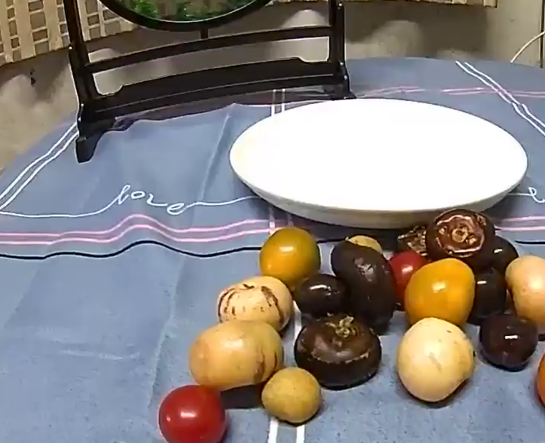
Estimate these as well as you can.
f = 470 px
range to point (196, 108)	640 mm
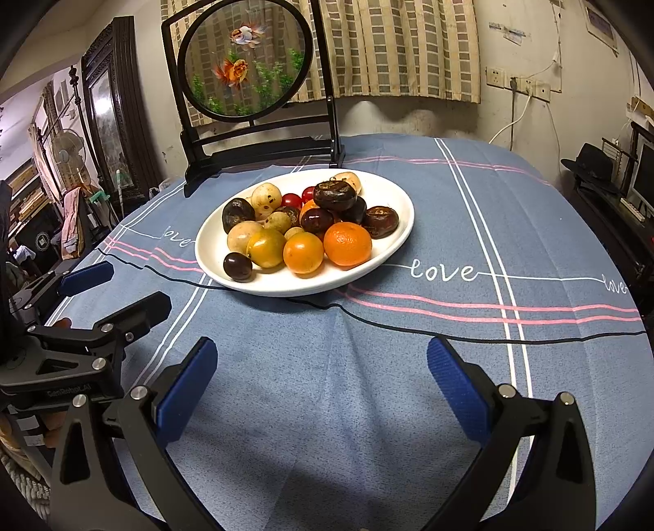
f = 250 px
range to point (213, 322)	221 mm
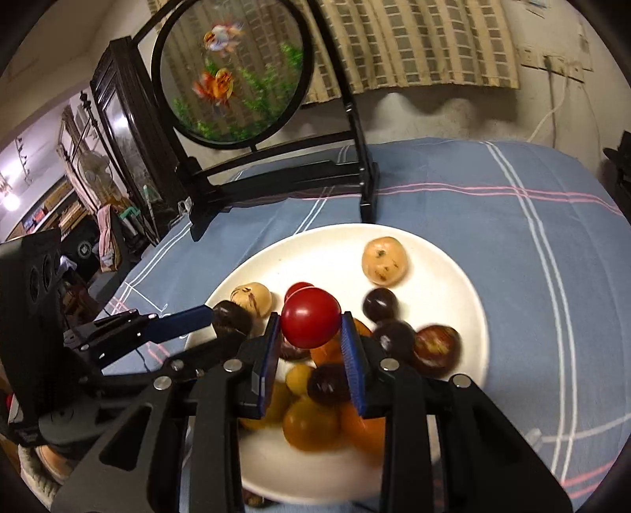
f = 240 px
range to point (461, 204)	254 mm
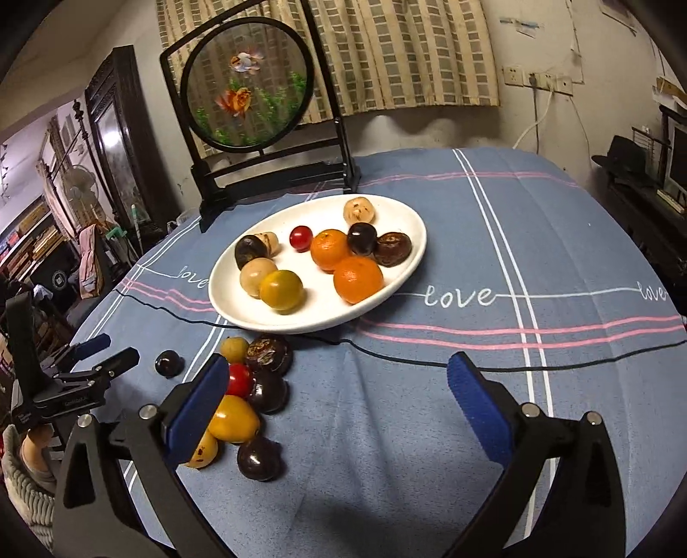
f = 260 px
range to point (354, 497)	118 mm
